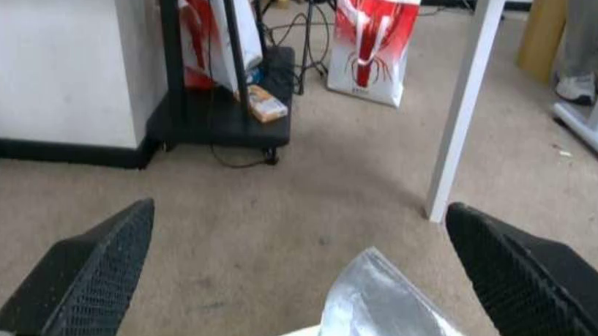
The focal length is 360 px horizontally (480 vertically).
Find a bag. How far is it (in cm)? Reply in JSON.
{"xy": [375, 18], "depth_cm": 127.1}
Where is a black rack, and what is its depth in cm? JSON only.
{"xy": [190, 117], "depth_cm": 107.5}
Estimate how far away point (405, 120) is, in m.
1.296
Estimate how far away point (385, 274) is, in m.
0.340
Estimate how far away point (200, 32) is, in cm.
106.4
